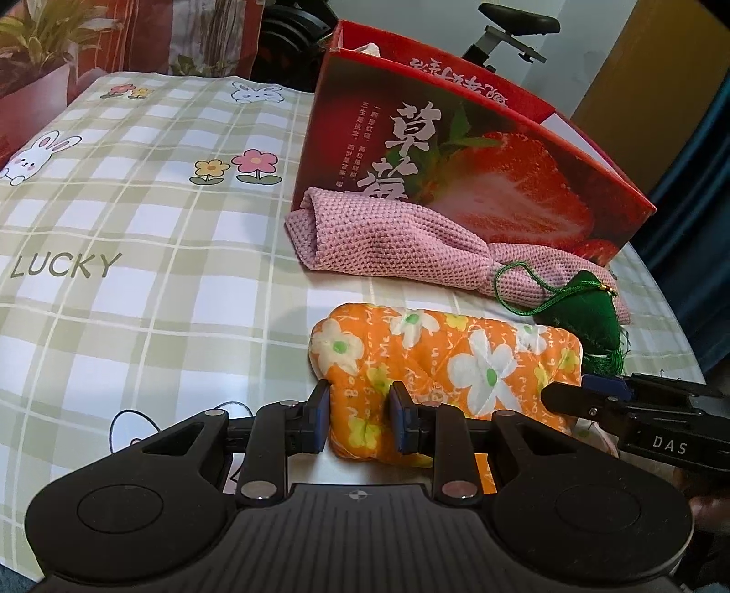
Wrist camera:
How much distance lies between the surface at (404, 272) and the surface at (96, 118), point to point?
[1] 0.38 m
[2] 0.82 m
[1]
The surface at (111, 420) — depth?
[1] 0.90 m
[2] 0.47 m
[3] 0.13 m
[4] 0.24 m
[3]
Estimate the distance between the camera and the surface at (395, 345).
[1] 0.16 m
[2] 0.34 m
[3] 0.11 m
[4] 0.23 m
[1]
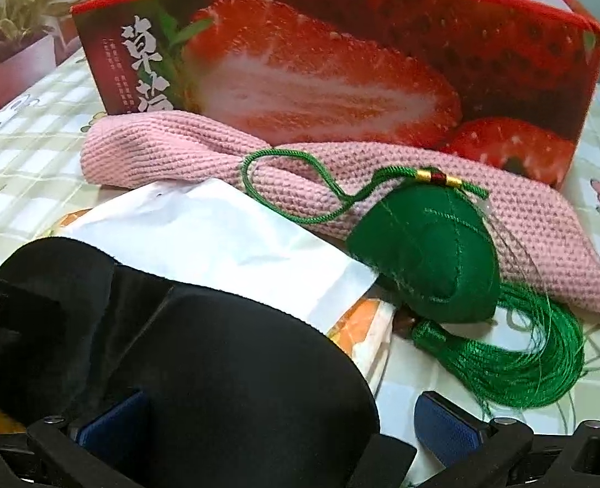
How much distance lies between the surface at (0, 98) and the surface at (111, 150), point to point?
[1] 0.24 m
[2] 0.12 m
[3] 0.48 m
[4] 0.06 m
[3]
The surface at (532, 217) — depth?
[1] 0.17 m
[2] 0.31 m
[1]
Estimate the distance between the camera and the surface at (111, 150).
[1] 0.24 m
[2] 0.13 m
[1]
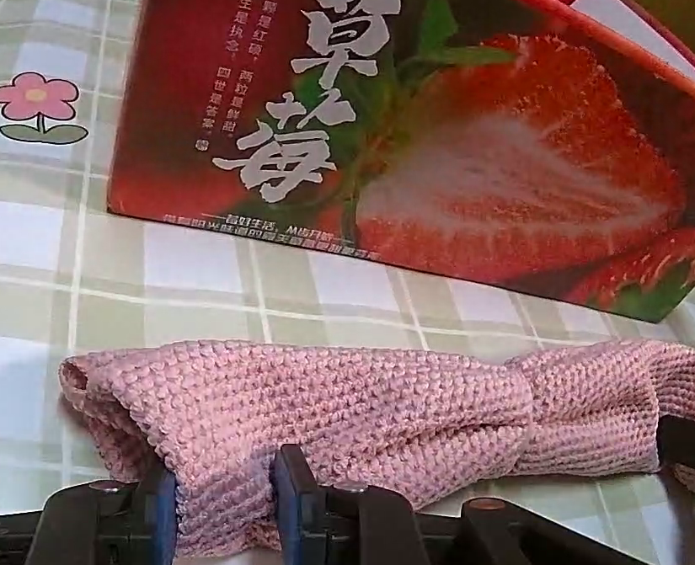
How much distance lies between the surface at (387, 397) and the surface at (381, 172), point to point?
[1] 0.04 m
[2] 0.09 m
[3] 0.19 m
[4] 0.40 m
[2]
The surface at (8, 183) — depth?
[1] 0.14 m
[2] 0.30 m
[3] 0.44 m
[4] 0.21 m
[4]
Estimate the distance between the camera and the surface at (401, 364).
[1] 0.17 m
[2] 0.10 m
[1]
